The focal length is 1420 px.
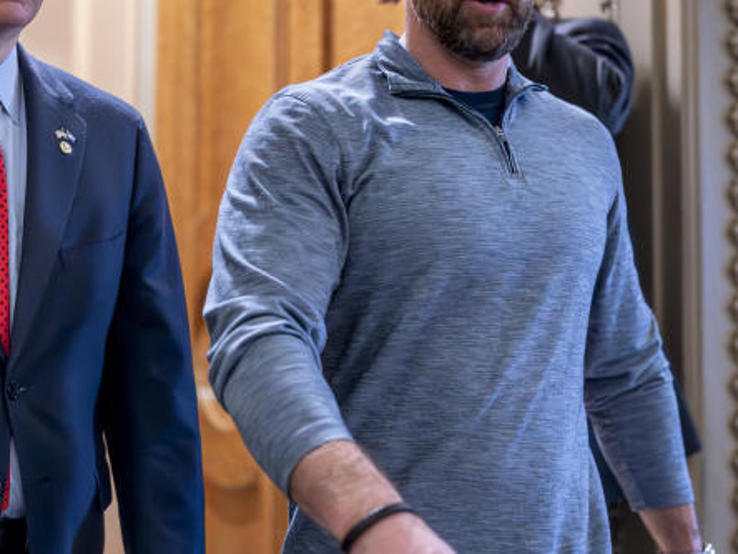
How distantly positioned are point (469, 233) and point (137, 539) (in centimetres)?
57

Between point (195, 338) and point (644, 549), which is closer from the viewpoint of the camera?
point (644, 549)

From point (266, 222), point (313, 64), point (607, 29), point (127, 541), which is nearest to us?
point (266, 222)

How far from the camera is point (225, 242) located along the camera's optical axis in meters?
1.49

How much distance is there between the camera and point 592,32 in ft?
7.62

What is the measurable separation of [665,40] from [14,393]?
4.28ft

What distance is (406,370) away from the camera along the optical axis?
5.04 feet

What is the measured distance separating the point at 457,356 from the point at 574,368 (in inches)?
7.1

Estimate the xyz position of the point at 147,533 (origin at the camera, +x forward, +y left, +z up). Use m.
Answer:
(1.74, 0.27, -0.31)

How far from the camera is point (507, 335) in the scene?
156 centimetres

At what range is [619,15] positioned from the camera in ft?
8.00

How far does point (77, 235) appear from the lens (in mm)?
1679

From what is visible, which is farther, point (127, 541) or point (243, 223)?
point (127, 541)

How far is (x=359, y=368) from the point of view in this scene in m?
1.57

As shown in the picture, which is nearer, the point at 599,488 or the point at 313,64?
the point at 599,488

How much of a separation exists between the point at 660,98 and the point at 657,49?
0.28ft

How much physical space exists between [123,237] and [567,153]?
55 centimetres

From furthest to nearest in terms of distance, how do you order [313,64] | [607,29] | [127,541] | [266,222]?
[313,64] > [607,29] > [127,541] > [266,222]

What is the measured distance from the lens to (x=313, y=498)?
122cm

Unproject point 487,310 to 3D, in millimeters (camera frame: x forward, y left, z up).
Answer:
(1552, -130, -36)

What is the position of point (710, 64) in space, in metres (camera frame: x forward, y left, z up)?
(2.37, -0.58, 0.36)

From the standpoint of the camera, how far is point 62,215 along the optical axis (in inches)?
65.3

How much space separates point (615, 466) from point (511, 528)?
38cm
